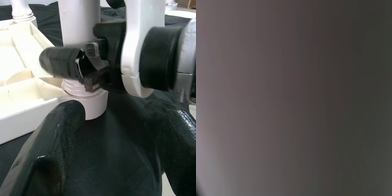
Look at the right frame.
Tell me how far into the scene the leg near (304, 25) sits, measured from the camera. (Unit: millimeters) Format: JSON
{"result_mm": 49}
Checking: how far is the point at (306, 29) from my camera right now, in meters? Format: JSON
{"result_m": 0.049}
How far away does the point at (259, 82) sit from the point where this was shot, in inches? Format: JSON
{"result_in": 2.2}
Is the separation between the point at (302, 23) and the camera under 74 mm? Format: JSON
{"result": true}
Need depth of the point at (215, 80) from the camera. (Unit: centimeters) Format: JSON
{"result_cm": 5.8}
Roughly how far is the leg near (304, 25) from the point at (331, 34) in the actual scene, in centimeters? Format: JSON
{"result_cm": 0.4}
